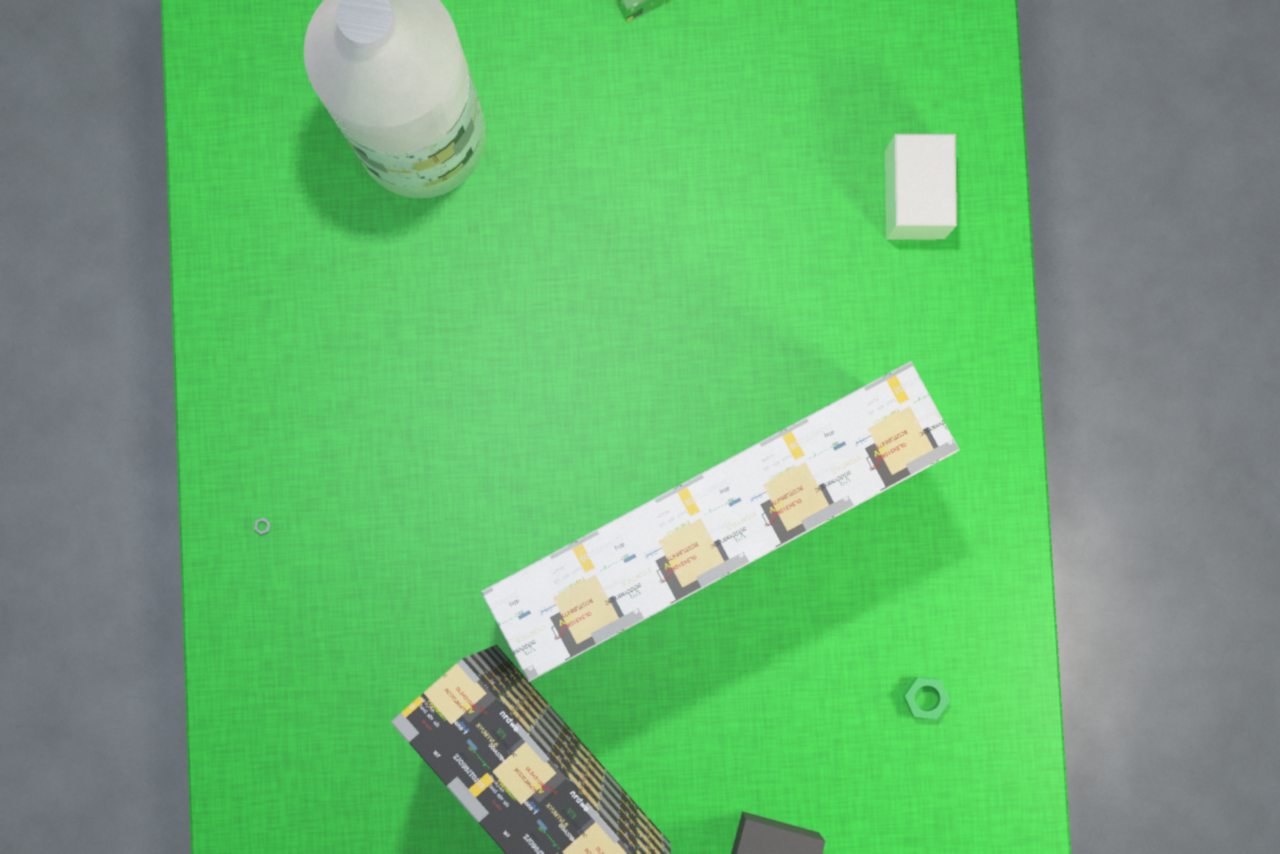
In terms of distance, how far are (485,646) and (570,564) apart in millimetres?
215

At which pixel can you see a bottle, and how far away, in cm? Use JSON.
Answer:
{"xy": [398, 91], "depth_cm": 123.9}

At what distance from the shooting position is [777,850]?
4.630 feet

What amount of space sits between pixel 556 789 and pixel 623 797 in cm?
24.1

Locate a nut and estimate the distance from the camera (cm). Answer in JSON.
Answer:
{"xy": [938, 705], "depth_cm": 145.6}

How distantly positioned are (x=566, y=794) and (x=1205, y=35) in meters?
1.487

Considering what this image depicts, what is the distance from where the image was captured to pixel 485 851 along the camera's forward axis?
1463 millimetres

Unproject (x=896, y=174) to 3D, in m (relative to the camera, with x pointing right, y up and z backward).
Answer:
(0.165, 0.163, -1.435)

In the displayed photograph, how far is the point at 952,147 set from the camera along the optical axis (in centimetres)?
143.5

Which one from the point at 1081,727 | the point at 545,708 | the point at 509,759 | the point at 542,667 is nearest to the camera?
the point at 509,759

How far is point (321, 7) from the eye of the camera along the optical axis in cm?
126.0

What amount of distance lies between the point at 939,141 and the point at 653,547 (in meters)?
0.351

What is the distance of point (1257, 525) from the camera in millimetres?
2333

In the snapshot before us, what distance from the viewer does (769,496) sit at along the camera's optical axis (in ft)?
4.199

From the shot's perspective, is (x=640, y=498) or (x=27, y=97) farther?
(x=27, y=97)

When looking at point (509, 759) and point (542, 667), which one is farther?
point (542, 667)

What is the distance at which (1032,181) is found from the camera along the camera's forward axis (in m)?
2.359

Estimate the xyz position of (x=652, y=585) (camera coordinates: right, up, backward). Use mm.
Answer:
(7, -91, -1276)

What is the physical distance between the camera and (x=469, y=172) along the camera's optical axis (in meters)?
1.484
